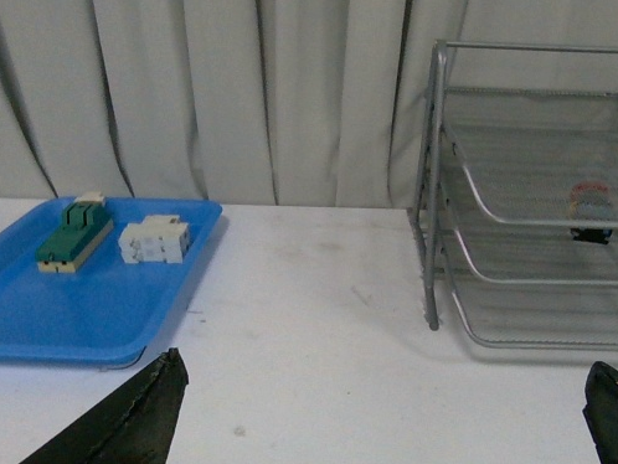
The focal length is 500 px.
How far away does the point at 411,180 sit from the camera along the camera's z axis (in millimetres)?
725

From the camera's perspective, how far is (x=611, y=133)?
2.173 ft

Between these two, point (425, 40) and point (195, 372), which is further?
point (425, 40)

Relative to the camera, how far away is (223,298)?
561 mm

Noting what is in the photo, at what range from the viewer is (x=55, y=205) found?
0.733 metres

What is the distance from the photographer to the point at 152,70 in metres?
0.655

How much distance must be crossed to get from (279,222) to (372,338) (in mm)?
280

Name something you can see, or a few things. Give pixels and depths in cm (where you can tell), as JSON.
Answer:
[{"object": "white block", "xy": [155, 242], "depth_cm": 61.5}, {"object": "green-and-cream terminal strip", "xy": [73, 233], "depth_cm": 64.1}, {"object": "blue plastic tray", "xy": [49, 308]}]

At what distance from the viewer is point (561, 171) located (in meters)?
0.693

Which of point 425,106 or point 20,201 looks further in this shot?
point 20,201

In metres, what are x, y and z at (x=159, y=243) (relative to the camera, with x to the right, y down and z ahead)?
(-0.182, 0.015, 0.615)

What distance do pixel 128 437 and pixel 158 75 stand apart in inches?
25.46

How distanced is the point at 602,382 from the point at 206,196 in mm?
708

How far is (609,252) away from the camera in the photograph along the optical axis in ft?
2.065

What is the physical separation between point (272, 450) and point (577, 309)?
0.368 metres

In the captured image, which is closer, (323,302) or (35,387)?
(35,387)

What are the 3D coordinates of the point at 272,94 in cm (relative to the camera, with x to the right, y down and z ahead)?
(-4.8, -18.2, 67.2)

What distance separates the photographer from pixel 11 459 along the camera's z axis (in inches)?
14.99
